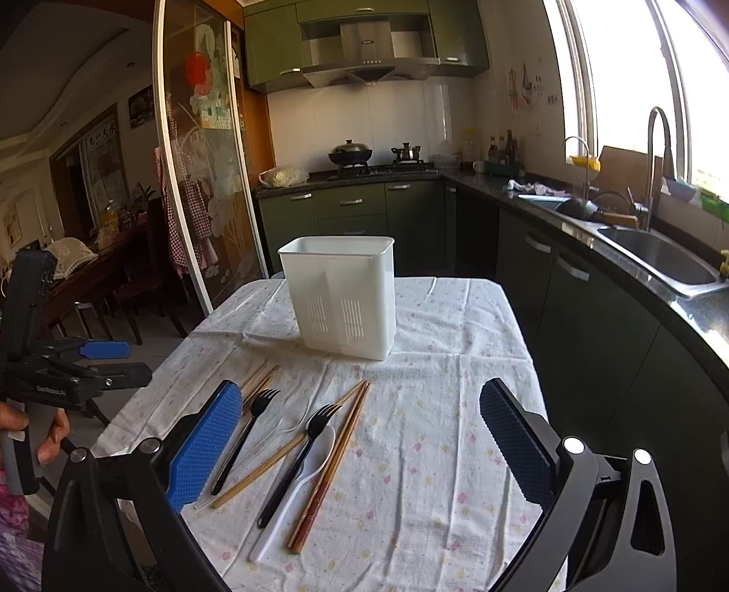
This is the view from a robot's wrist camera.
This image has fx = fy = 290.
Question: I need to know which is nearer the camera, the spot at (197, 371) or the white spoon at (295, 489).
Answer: white spoon at (295, 489)

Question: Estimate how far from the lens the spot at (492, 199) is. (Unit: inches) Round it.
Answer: 41

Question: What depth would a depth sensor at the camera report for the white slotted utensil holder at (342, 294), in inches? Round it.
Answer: 14

